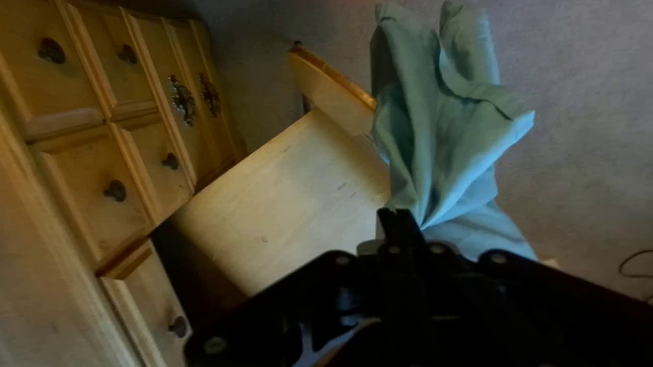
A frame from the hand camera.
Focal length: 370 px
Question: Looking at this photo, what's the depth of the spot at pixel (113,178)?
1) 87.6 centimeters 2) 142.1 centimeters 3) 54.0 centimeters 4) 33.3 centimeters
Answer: 3

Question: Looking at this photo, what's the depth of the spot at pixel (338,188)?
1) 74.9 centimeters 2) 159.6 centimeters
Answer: 1

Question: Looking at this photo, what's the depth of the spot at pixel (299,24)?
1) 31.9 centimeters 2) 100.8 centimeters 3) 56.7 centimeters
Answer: 2

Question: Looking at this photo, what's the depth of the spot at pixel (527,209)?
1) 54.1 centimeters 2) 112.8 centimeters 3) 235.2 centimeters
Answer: 2

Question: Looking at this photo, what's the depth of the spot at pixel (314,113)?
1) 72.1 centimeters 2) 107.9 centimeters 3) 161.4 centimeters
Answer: 1

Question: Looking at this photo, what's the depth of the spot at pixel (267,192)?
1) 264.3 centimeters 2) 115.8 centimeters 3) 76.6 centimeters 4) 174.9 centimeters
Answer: 3

